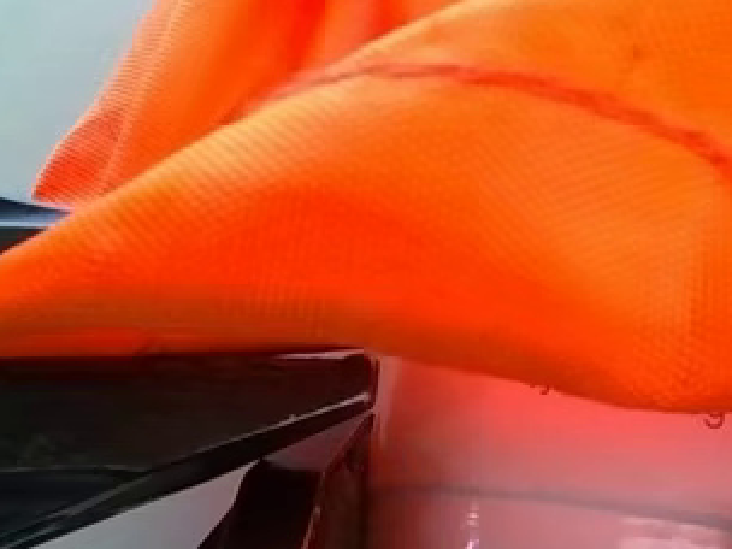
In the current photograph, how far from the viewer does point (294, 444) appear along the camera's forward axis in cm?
8.0

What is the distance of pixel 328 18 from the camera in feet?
0.371

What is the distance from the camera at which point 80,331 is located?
0.211 feet

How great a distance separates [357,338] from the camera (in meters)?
0.063

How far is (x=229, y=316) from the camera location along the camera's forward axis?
0.207ft

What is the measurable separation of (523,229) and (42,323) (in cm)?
3.1

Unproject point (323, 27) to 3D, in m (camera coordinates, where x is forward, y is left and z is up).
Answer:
(0.113, 0.004, 0.028)

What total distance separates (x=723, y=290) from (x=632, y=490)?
2.0 cm

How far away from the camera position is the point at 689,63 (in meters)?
0.062

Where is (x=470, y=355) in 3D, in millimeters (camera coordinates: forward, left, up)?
(62, -7, -5)

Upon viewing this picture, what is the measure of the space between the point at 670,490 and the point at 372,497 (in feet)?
0.086

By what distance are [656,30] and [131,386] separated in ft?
0.138

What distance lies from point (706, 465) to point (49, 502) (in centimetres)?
4.8

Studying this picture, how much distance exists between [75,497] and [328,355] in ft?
0.066

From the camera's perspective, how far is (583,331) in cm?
5.9

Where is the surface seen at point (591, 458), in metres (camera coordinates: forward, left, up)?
(0.072, -0.018, -0.014)

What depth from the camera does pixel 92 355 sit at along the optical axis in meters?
0.067

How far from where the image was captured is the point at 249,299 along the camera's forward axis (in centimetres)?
6.2
